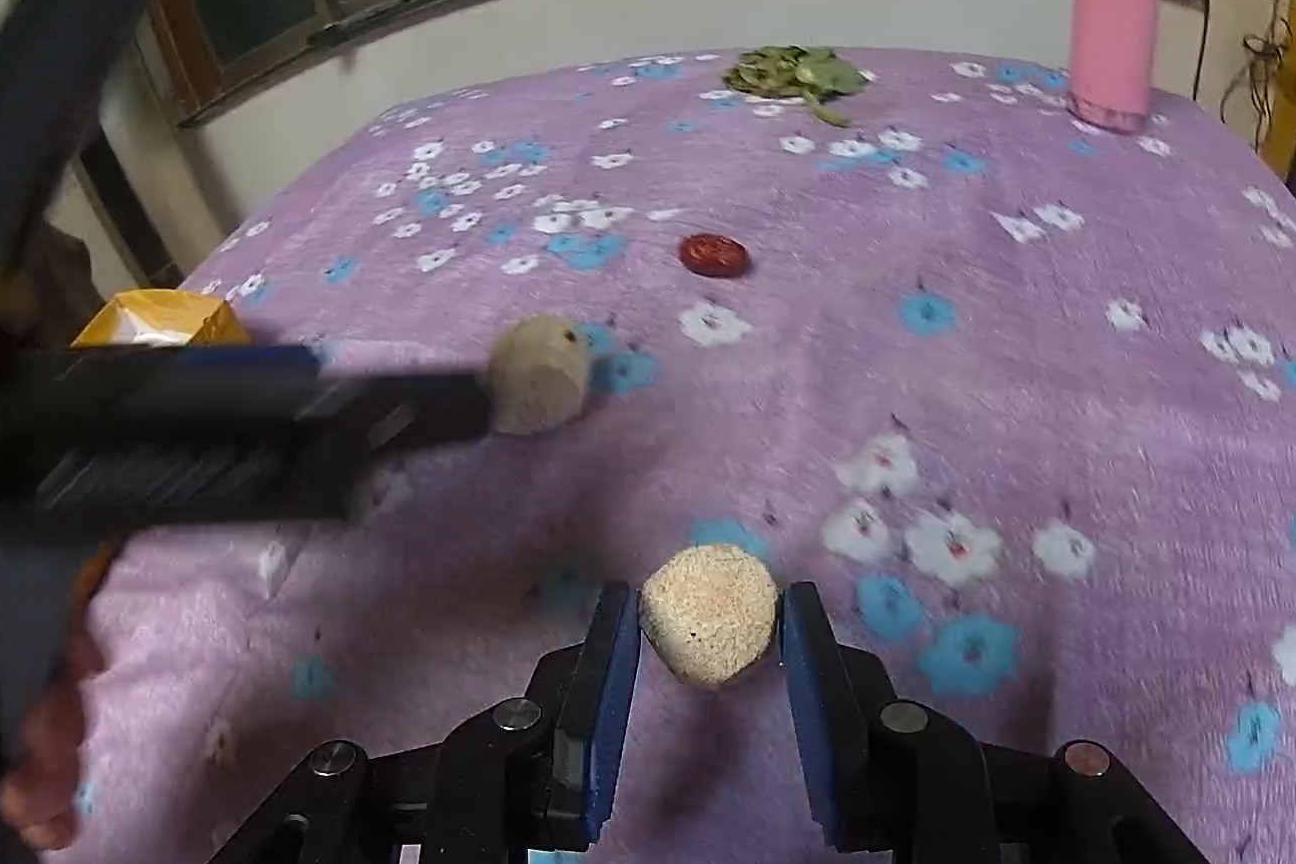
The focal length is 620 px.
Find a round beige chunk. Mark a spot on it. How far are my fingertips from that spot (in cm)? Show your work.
Where the fingertips would meet: at (707, 609), depth ≈ 12.9 cm
Round beige chunk: at (709, 601), depth ≈ 11.5 cm
Forward = object depth - fingertip depth = 11.5 - 12.9 = -1.4 cm
Right of the fingertips ≈ 0.0 cm
Down from the fingertips ≈ -0.6 cm
Total distance = √(forward² + right² + down²) = √((-1.4)² + 0.0² + (-0.6)²) = 1.5 cm
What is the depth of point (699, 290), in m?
0.25
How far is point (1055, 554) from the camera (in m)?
0.15
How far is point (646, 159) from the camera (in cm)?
34.7
